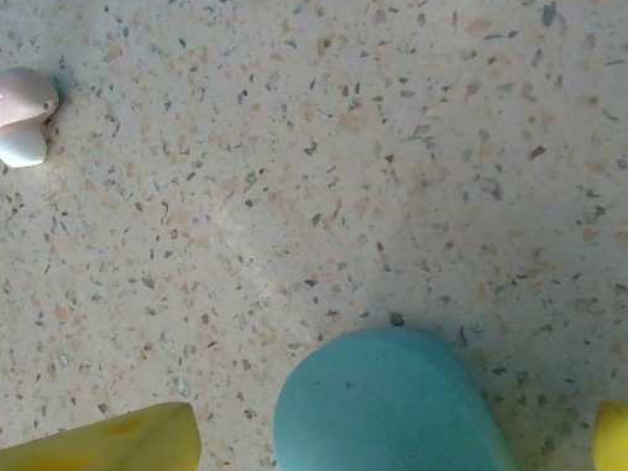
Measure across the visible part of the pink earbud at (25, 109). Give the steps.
Physical size ~ 2.7 cm
Opposite edges: (25, 67), (25, 166)
Apparent size = 166 - 67 = 99 px
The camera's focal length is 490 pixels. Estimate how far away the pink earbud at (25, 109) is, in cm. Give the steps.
Distance = focal length * physical size / apparent size = 490 * 2.7 / 99 = 13.4 cm
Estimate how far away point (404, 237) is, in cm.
11.2
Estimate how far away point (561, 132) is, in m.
0.102
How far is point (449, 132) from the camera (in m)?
0.109
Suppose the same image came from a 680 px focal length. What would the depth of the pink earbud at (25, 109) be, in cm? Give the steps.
Distance = focal length * physical size / apparent size = 680 * 2.7 / 99 = 18.5 cm
